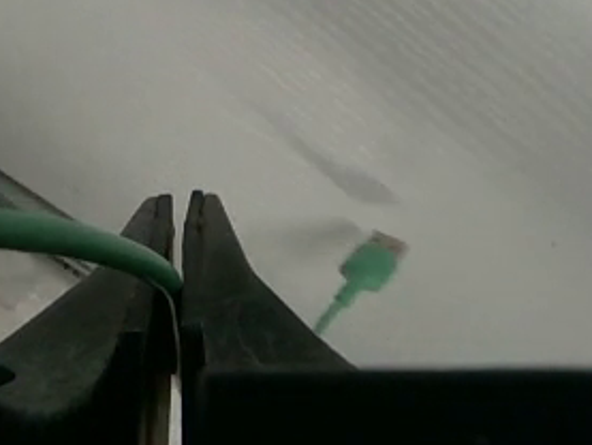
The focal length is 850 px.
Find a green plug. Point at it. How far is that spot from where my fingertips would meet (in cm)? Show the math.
Where the fingertips would meet: at (184, 214), depth ≈ 14.9 cm
Green plug: at (372, 264), depth ≈ 30.6 cm
Ahead = object depth - fingertip depth = 30.6 - 14.9 = 15.7 cm
Right of the fingertips ≈ 6.3 cm
Down from the fingertips ≈ 3.8 cm
Total distance = √(ahead² + right² + down²) = √(15.7² + 6.3² + 3.8²) = 17.3 cm
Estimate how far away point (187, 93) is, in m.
0.290
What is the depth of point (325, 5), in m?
0.284
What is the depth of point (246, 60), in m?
0.288
